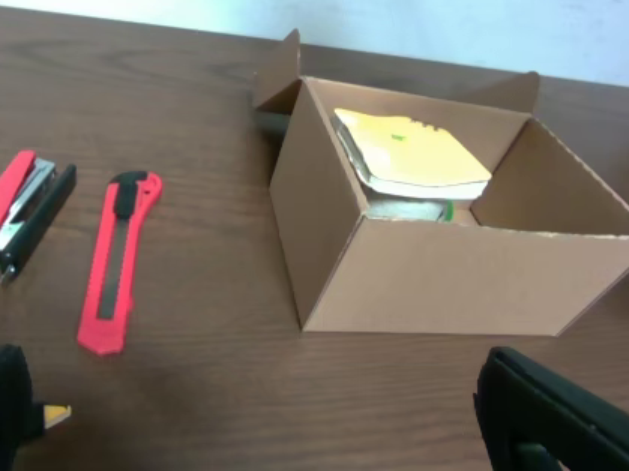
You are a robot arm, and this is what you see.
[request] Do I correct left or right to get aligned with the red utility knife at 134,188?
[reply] left
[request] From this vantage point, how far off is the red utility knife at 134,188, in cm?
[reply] approximately 34.0cm
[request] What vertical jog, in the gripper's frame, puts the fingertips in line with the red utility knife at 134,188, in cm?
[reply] down by 6.9cm
